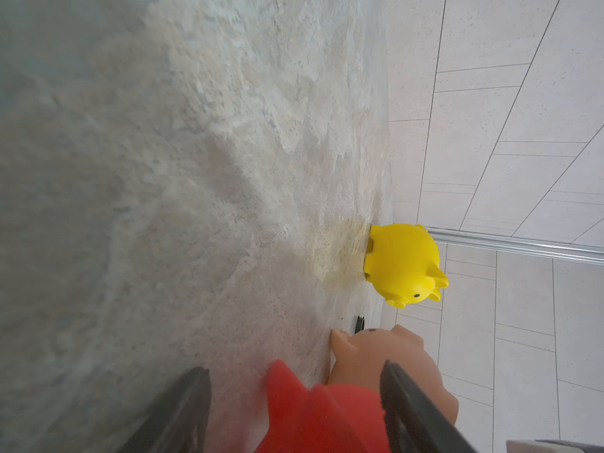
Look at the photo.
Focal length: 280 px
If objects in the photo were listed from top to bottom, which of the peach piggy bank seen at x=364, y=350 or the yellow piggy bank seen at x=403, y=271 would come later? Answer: The peach piggy bank
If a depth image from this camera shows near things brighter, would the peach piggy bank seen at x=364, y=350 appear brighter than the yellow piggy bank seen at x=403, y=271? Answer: Yes
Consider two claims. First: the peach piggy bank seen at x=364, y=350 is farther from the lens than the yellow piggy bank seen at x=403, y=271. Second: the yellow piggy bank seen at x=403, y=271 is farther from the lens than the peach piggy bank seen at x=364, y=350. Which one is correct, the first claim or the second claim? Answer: The second claim
